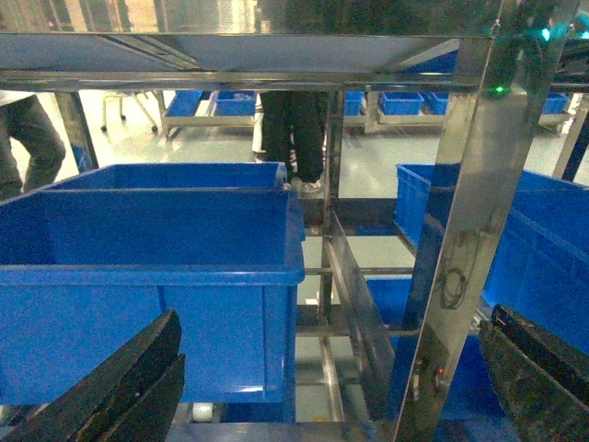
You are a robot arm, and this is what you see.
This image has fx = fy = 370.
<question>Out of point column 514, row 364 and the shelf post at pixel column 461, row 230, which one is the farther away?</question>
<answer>shelf post at pixel column 461, row 230</answer>
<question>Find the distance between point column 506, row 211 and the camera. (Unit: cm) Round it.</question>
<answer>23</answer>
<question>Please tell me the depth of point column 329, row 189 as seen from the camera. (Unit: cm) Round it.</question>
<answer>104</answer>
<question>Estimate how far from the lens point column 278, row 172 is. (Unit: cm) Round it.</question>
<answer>89</answer>
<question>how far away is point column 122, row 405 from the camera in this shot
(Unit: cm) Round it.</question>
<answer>7</answer>
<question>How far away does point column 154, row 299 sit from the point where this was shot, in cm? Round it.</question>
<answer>36</answer>
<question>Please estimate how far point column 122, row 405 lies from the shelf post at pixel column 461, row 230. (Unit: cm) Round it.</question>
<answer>21</answer>
